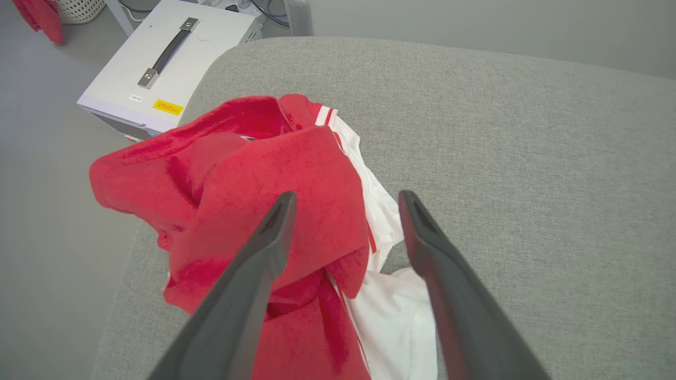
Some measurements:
Query: Has point [58, 37] got more than 0.58 m of space between it and the camera? Return a boolean.
Result: true
Query: Let me check the distance from the garment at [238, 174] to point [375, 277]. No need to be exact.
Result: Roughly 0.12 m in a straight line.
Query: Could you estimate how far the garment at [238, 174] is from the camera? No need to be exact.
Result: 0.11 m, roughly.
